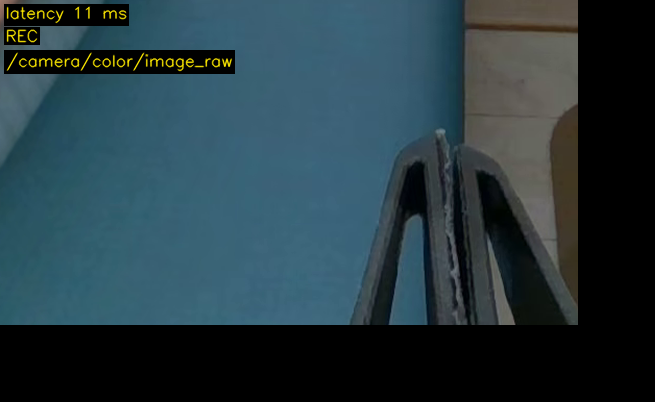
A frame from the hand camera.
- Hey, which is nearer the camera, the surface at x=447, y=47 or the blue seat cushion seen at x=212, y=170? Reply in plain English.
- That would be the blue seat cushion seen at x=212, y=170.
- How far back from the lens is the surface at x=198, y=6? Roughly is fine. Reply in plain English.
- Estimated at 1028 mm.
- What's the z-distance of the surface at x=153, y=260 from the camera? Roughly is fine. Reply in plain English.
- I'd say 707 mm.
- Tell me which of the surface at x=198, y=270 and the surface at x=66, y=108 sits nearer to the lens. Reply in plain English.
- The surface at x=198, y=270, I think.
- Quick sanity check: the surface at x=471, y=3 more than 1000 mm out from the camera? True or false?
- True
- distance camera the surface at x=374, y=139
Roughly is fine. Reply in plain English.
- Approximately 784 mm.
